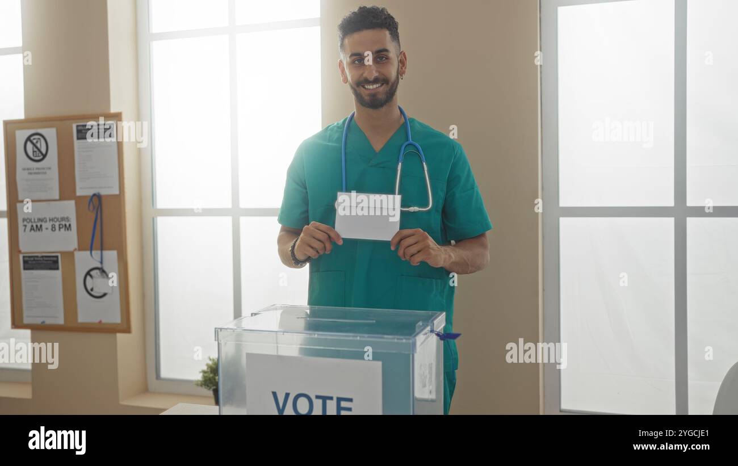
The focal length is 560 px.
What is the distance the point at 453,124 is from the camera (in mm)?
2301

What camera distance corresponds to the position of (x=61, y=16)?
2.77 meters

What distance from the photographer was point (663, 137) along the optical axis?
226 cm

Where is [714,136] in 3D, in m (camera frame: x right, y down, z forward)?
(1.35, -0.38, 2.20)

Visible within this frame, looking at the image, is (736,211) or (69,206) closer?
(736,211)

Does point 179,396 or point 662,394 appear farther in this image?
point 179,396

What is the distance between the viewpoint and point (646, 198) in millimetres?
2283

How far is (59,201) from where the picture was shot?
9.29 ft

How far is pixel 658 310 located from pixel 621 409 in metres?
0.44

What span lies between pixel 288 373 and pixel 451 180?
108 centimetres

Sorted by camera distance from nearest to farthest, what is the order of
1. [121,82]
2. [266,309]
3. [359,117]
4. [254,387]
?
[254,387] < [266,309] < [359,117] < [121,82]

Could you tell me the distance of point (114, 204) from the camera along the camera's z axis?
9.12 feet

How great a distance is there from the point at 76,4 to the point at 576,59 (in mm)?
2368

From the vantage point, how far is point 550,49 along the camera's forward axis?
7.68ft

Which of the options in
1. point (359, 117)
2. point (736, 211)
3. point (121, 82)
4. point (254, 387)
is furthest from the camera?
point (121, 82)

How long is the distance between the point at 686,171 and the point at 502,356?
104cm

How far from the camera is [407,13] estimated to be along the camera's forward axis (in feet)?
7.65

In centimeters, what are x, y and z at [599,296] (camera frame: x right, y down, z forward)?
(96, 27, 235)

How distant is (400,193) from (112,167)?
174cm

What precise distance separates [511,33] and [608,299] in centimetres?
115

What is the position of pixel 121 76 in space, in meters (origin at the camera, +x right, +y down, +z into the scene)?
(-1.23, -0.77, 2.79)

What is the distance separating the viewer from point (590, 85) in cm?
232

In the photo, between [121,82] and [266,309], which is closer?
[266,309]
